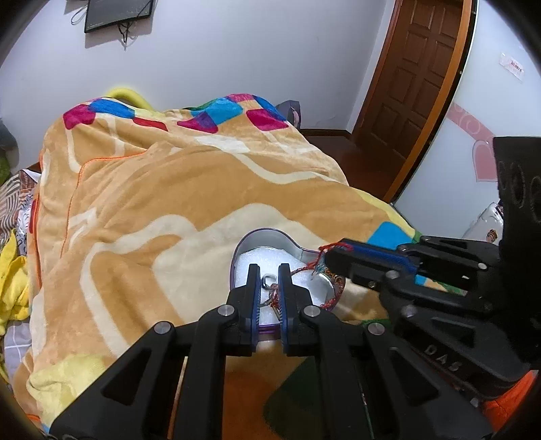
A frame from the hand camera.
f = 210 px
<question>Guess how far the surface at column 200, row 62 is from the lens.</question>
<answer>94.6 cm.</answer>
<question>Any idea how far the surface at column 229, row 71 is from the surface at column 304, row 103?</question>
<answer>72.5 cm.</answer>
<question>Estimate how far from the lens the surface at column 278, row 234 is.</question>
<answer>20.0 cm.</answer>
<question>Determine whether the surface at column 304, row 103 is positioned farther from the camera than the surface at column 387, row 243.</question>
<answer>Yep.</answer>
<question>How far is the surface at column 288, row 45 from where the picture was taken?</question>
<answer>107.8 cm.</answer>
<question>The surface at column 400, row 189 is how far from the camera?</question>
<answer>107.1 cm.</answer>
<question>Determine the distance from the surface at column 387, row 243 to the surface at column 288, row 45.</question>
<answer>149.5 cm.</answer>
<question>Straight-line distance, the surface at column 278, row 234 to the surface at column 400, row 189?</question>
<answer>117.8 cm.</answer>
